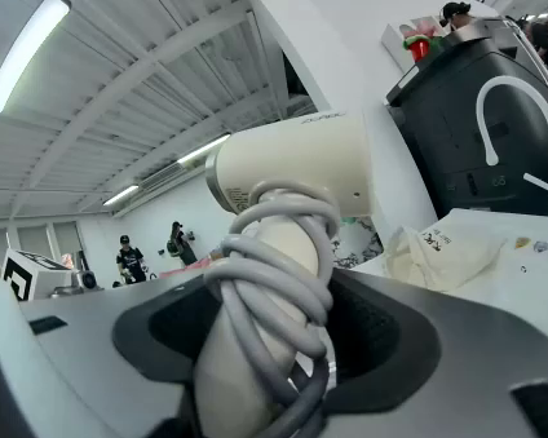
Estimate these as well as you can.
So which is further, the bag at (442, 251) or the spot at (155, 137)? The spot at (155, 137)
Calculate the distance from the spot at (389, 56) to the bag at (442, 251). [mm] 2240 mm
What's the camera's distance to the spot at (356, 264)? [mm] 1147 mm
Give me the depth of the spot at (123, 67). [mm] 1282 mm
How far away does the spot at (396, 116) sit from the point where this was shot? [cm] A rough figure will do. 76 cm
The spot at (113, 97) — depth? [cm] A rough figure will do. 141 cm
